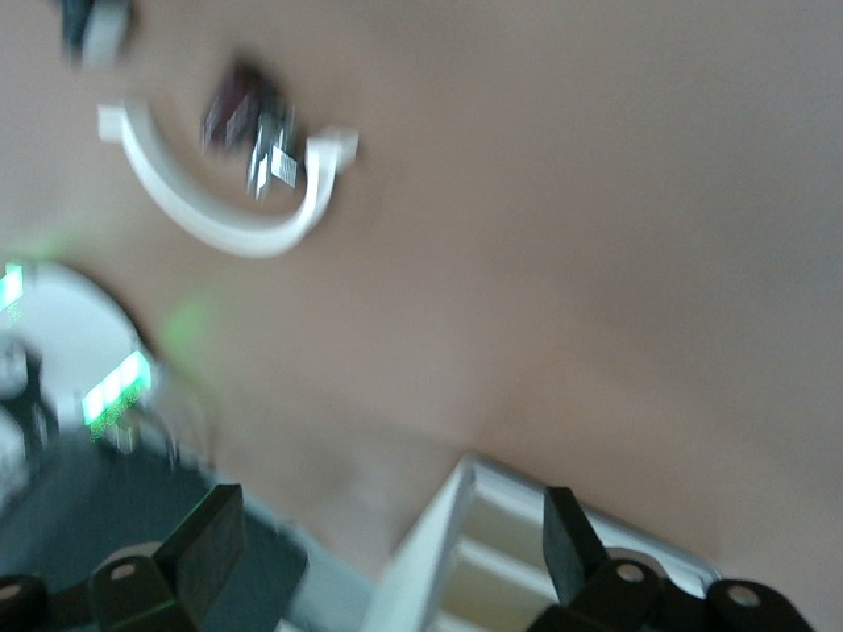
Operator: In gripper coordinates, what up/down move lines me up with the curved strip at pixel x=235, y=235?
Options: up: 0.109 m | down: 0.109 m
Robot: up: 0.109 m
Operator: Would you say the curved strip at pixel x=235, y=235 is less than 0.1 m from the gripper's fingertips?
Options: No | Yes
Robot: No
